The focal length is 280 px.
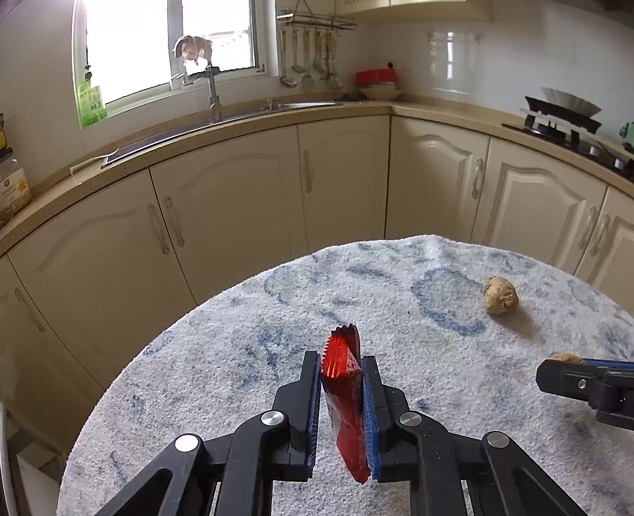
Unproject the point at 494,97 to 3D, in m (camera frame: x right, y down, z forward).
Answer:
(0.832, -0.819, 1.043)

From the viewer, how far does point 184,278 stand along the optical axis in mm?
730

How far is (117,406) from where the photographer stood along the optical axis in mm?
137

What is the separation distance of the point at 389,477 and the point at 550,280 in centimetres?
24.7

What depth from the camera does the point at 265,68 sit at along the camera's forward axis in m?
1.21

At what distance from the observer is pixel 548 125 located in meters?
0.70

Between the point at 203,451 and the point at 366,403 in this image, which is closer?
the point at 203,451

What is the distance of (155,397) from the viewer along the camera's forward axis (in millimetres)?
144

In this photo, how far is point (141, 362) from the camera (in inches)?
6.62

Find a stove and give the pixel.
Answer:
(563, 114)

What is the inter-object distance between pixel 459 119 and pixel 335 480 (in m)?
0.98

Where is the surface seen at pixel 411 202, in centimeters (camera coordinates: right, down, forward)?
(36.8, -22.6, 108.2)

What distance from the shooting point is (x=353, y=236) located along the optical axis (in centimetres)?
111.1

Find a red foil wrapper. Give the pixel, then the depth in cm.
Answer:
(343, 405), 9.2 cm

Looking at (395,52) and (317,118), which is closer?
(317,118)

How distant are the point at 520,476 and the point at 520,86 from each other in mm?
1511

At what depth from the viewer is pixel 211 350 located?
0.17m

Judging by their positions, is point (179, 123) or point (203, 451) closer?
point (203, 451)

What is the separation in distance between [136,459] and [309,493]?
0.331 ft
